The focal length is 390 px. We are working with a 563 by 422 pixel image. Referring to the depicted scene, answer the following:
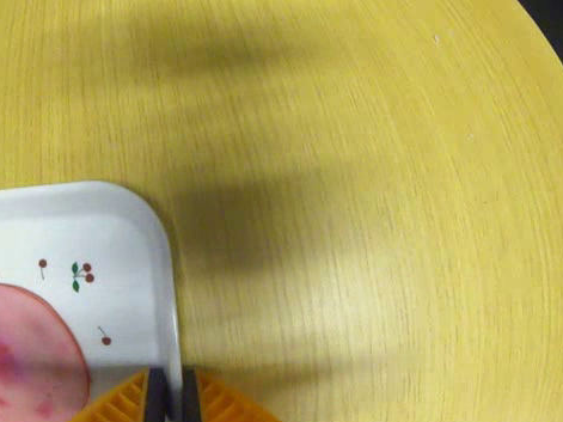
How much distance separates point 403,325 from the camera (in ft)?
0.530

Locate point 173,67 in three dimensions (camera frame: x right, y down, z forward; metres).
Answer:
(-0.048, -0.080, 0.172)

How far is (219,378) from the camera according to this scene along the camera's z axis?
0.488 feet

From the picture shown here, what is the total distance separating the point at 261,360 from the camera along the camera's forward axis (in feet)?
0.500

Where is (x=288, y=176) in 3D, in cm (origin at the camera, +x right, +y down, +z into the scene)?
(0.3, -1.7, 16.7)

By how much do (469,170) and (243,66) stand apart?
0.124 m

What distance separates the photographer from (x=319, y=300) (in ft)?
0.523

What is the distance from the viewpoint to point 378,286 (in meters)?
0.163

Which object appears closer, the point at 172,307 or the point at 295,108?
the point at 172,307

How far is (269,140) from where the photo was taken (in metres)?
0.170

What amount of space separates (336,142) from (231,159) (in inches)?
1.88

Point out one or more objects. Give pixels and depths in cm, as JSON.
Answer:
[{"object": "white square plate", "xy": [24, 231], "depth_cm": 14.6}, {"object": "round table", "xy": [359, 164], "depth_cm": 17.2}]

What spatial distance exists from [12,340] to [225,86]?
166 mm

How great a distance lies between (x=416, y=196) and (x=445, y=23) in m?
0.128

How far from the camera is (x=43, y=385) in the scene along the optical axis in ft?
0.434

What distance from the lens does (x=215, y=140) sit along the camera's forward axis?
0.167 metres
